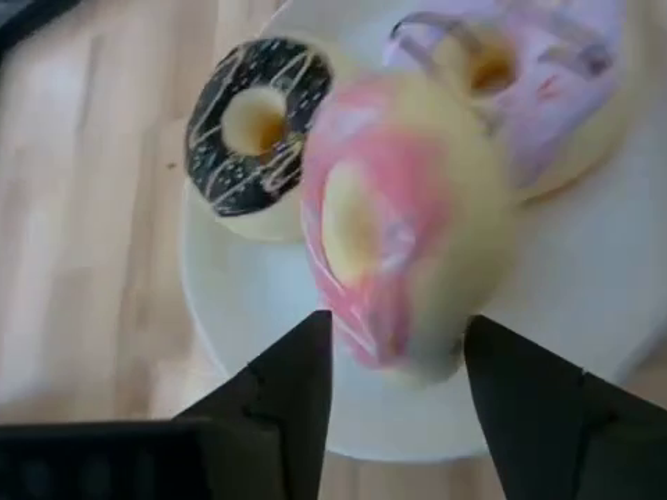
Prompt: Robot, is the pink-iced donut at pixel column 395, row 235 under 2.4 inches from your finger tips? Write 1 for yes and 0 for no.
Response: 1

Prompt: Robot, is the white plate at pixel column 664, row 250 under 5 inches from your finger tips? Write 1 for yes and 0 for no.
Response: 1

